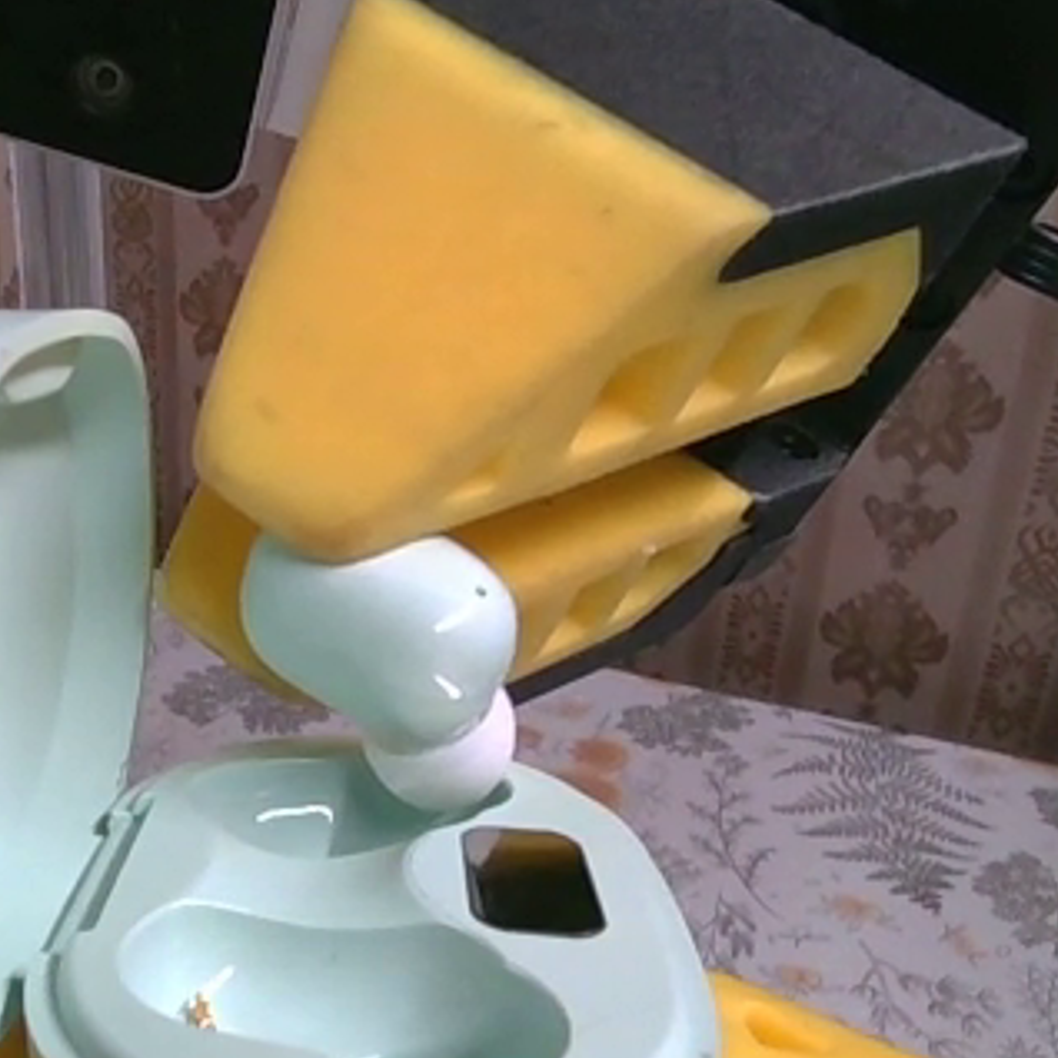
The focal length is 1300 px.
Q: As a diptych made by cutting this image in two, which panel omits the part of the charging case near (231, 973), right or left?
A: Right.
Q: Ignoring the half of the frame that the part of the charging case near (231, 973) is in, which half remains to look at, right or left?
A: Right.
